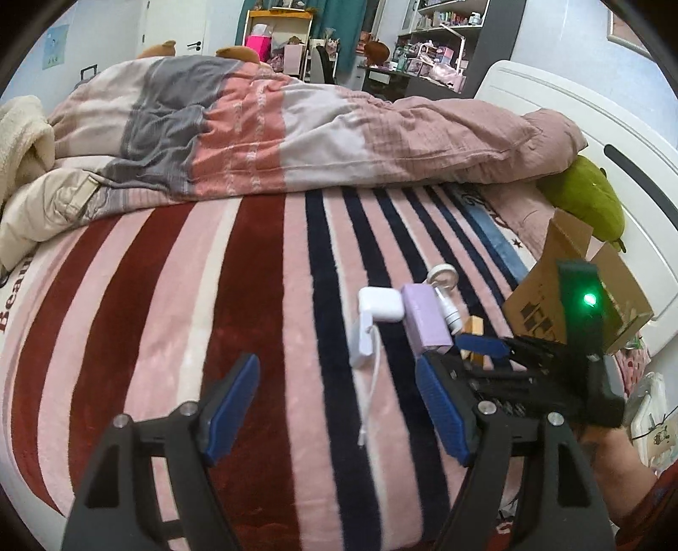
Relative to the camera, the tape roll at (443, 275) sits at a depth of 12.3 in.
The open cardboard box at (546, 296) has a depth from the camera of 9.9 in.
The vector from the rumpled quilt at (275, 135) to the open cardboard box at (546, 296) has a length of 18.7 in.
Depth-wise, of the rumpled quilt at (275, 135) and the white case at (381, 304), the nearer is the white case.
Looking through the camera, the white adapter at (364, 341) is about 9.1 in away.
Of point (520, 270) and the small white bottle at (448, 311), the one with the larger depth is point (520, 270).
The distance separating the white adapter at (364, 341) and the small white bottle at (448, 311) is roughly 5.0 in.
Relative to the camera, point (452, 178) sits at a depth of 21.2 in.
